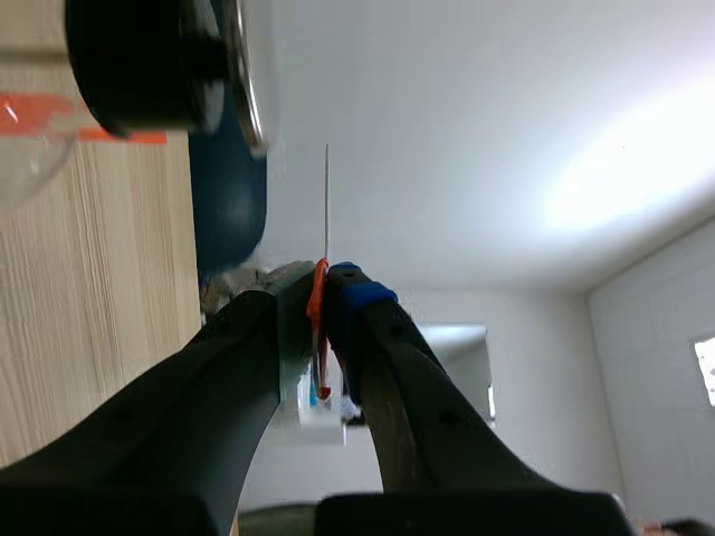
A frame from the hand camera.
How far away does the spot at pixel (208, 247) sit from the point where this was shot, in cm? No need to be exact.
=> 54 cm
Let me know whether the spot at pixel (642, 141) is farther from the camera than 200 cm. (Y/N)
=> N
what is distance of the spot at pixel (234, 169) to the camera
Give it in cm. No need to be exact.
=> 55 cm
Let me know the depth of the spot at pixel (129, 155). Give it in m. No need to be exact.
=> 0.35 m
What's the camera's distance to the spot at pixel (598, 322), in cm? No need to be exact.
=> 256 cm
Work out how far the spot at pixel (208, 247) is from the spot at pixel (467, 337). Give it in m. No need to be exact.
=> 2.29 m
